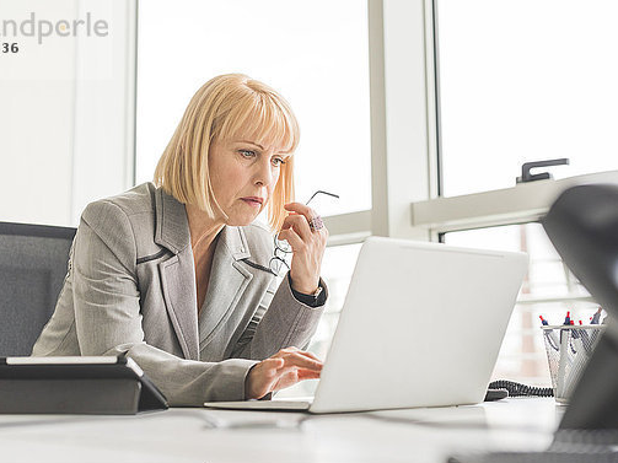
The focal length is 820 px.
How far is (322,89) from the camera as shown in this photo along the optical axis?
2.61 meters

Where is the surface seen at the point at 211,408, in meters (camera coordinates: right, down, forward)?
(-0.12, 0.23, 1.05)

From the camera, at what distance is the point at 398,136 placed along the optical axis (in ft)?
7.24

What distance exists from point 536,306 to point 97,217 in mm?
1132

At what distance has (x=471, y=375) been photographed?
1087mm

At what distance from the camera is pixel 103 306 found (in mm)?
1276

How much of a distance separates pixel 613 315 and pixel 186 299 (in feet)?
3.76

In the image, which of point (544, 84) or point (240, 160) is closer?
point (240, 160)

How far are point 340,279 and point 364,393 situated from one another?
1.55m

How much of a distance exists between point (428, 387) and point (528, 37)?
4.33ft

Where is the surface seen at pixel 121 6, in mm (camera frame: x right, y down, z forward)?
(-784, -938, 3423)

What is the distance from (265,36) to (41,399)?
7.15ft

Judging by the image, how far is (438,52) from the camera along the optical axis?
232 cm

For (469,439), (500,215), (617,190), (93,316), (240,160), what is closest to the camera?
(617,190)

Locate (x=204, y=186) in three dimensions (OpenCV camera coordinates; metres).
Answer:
(-0.19, -0.08, 1.50)

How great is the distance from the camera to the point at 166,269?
1418 millimetres

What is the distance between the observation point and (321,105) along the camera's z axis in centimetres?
260

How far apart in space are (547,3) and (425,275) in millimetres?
1331

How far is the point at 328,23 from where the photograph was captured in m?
2.59

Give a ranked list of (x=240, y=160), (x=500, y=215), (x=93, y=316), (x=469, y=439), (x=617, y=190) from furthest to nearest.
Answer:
(x=500, y=215), (x=240, y=160), (x=93, y=316), (x=469, y=439), (x=617, y=190)

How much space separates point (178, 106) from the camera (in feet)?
10.7

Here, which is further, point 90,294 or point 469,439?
point 90,294

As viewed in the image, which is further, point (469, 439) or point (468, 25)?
point (468, 25)
